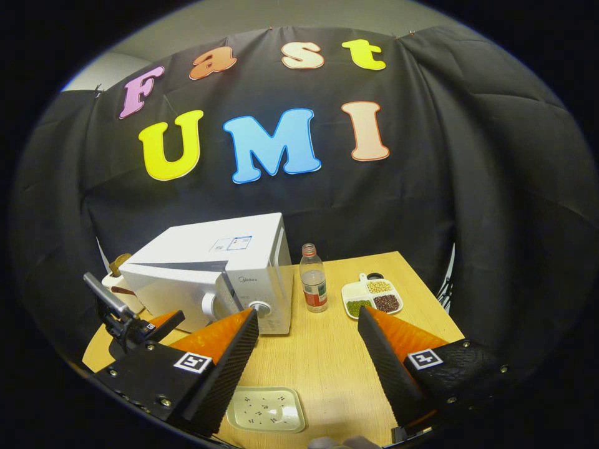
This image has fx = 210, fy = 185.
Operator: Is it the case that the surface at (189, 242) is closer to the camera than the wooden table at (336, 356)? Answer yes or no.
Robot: No
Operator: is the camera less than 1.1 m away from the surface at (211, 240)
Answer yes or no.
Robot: Yes
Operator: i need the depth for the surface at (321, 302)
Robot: Estimated at 47.1 cm.
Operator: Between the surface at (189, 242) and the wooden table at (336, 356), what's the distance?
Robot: My estimate is 46.4 cm.
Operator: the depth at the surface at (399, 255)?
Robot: 67.9 cm or so.
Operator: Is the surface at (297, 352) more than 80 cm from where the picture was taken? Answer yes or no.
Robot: No
